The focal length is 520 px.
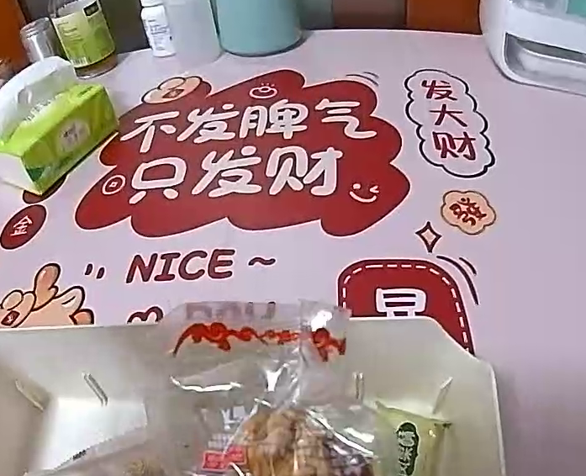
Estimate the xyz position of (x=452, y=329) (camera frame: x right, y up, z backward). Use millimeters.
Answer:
(116, -62, -356)

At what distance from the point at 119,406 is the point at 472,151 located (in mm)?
405

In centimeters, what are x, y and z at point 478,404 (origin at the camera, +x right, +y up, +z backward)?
(9.8, -8.2, -24.5)

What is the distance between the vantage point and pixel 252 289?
0.40 meters

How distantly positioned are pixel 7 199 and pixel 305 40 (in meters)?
0.45

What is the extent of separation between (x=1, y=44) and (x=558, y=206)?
0.88 m

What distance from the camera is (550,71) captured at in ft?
1.89

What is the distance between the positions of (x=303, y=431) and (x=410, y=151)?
0.43 meters

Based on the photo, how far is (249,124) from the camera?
564 mm

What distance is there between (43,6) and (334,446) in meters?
0.88

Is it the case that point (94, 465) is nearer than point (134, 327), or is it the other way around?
point (94, 465)

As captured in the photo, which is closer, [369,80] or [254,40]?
[369,80]

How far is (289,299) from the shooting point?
1.266 feet

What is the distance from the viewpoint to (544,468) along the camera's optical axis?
276mm

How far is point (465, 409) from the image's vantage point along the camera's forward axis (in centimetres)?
26.9

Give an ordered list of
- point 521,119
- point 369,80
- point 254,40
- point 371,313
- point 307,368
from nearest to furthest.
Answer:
point 307,368
point 371,313
point 521,119
point 369,80
point 254,40

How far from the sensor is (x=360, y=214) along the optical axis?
1.463 feet

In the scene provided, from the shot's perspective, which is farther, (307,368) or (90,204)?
(90,204)

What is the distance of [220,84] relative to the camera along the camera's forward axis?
64.3 centimetres

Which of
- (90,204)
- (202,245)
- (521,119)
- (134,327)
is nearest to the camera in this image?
(134,327)

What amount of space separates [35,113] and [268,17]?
31.9cm

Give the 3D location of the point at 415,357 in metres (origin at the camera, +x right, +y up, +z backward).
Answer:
(0.070, -0.066, -0.279)

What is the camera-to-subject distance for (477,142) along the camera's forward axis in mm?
512
